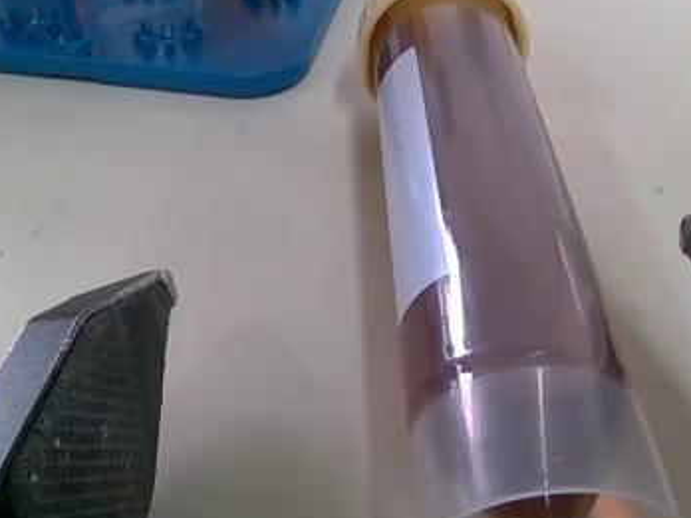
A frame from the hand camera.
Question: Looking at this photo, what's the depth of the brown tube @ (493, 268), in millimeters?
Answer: Around 102 mm

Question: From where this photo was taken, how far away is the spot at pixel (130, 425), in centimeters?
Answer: Around 8.4 cm

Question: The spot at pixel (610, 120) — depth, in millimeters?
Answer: Around 171 mm

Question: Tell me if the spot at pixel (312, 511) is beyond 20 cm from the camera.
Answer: No

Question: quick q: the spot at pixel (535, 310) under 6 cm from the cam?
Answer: No

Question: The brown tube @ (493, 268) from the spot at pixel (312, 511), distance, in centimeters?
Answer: Around 3.9 cm

